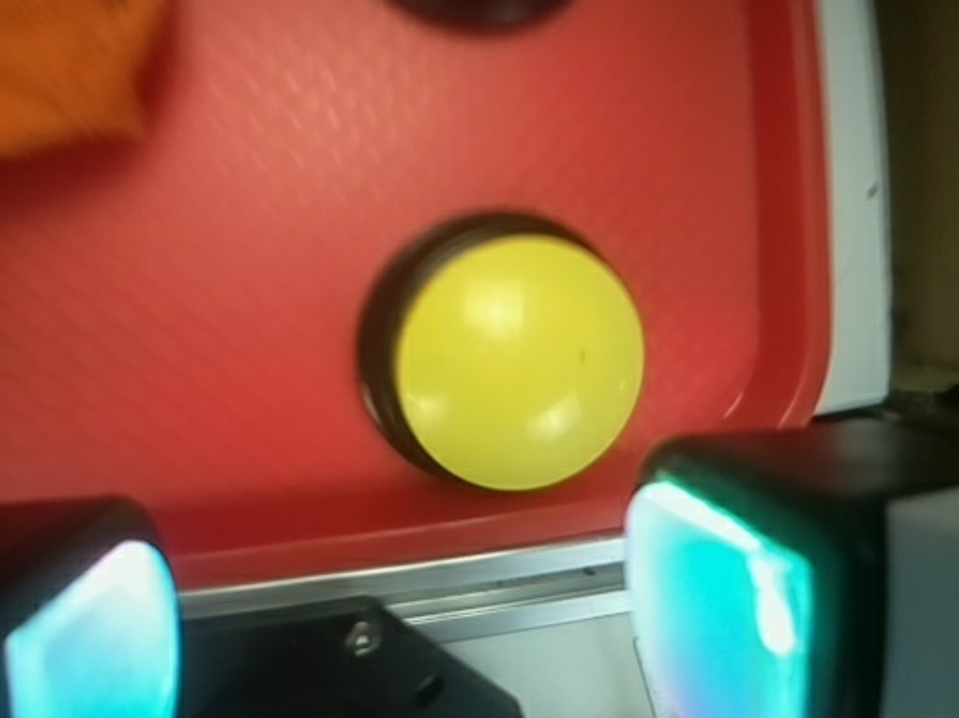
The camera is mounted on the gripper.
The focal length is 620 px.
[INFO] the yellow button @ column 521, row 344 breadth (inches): 2.8
